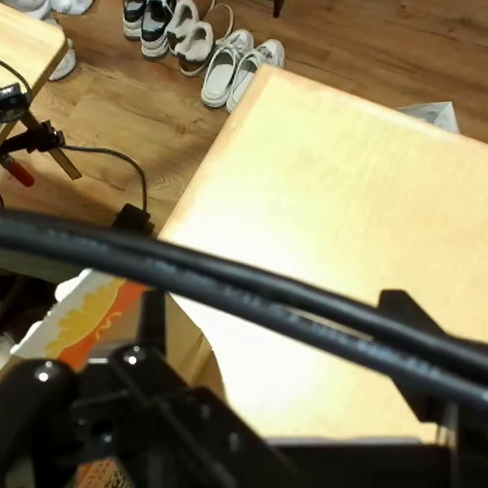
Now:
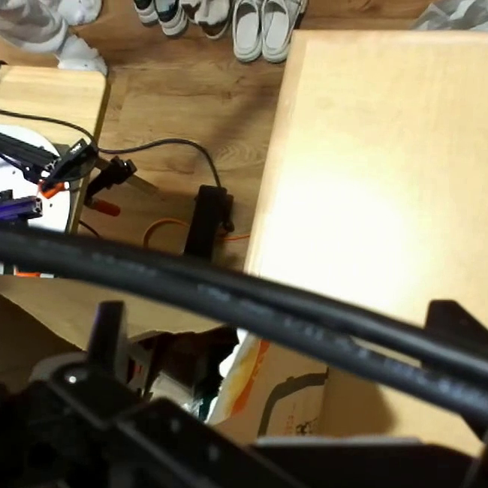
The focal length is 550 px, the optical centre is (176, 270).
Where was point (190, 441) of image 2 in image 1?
on the gripper
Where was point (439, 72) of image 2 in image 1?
[381, 145]
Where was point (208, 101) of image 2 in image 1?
[161, 129]
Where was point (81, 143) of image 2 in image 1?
[14, 88]
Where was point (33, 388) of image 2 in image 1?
on the gripper
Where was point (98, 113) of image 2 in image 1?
[44, 69]
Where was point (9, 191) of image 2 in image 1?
out of view
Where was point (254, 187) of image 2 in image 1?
hidden
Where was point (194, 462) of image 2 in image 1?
on the gripper
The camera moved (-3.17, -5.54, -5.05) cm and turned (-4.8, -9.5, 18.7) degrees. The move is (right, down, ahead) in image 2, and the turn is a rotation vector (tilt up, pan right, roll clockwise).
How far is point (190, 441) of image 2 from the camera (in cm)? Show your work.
In image 1: it moves with the camera, so can't triangulate
Depth by eye ~ 8.9 cm
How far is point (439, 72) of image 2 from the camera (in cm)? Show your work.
In image 1: (381, 145)
Lens distortion: small
Corrected for the turn = (381, 145) rotated by (4.8, 9.5, -18.7) degrees = (433, 3)
Parallax in y = 3 - 72 = -69 px
Pixels from centre = 3 - 270 = -267 px
Depth = (focal length * move down - pixels from centre * move ahead) / parallax = (550 * (-5.54) - (-267) * (-5.05)) / (-69) = (-3047 - 1348.35) / (-69) = -4395.35 / (-69) = 63.7 cm
